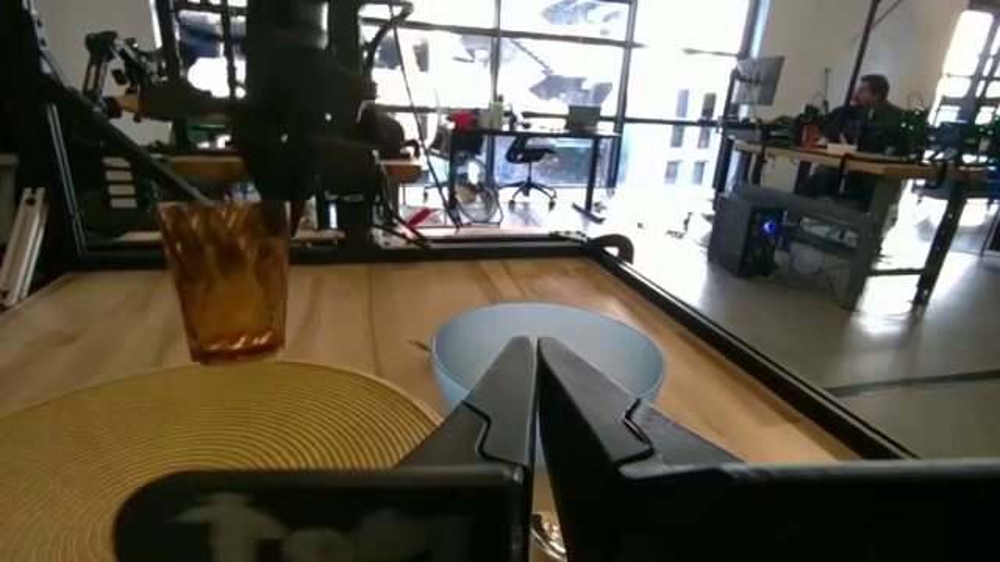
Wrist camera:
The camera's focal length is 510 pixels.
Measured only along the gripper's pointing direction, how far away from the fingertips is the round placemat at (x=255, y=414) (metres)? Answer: 0.230 m
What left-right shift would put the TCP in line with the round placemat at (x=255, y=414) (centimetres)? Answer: 19.4 cm to the left
